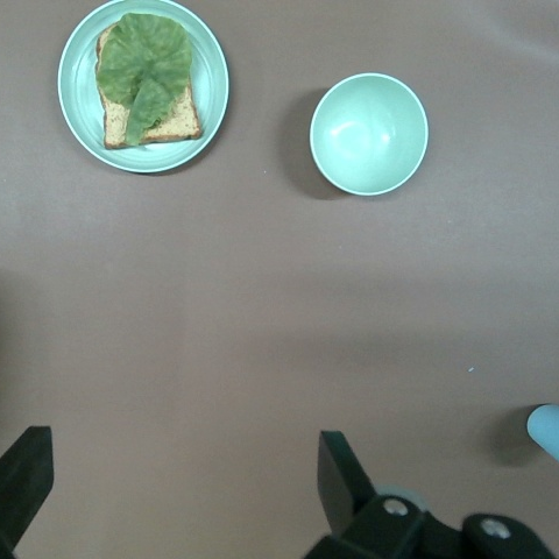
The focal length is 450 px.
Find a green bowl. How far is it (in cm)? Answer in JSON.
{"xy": [369, 122], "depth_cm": 54.8}
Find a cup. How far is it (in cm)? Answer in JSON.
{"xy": [553, 425], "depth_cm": 56.5}
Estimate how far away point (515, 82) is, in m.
0.557
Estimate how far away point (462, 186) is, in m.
0.571
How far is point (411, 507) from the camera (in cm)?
10.4
